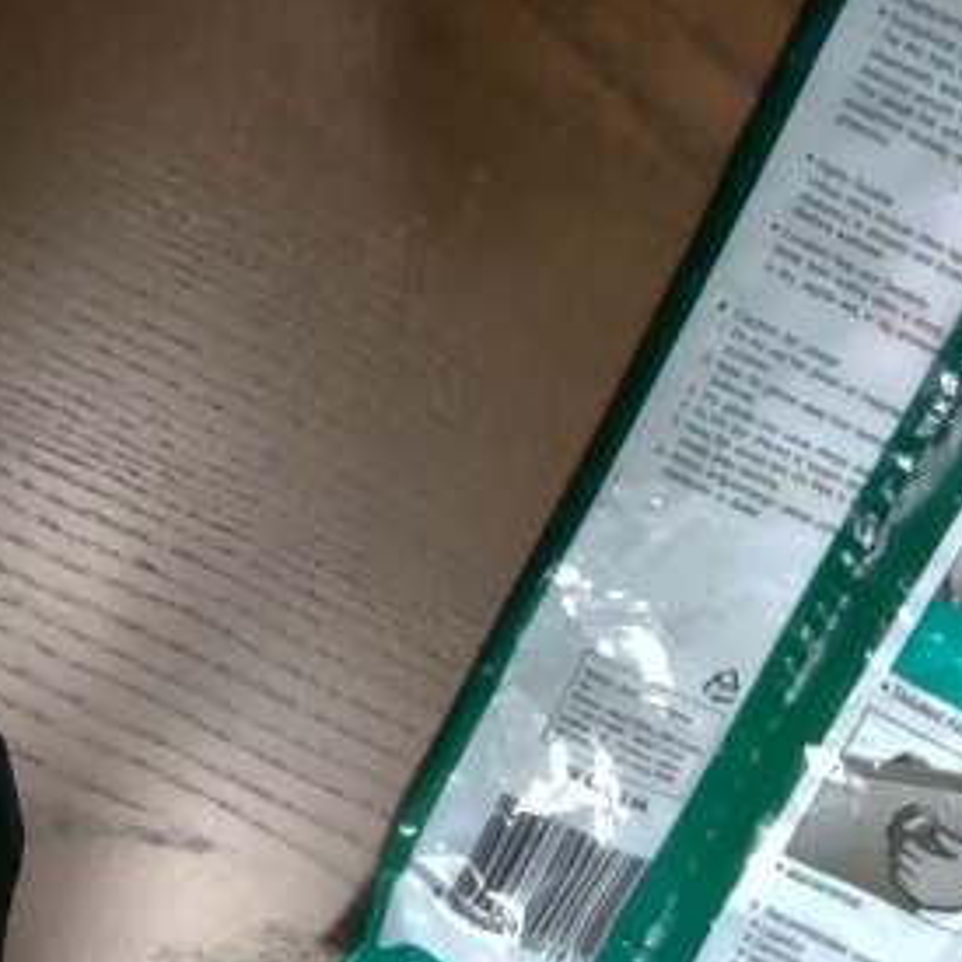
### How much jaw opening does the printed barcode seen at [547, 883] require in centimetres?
3.6

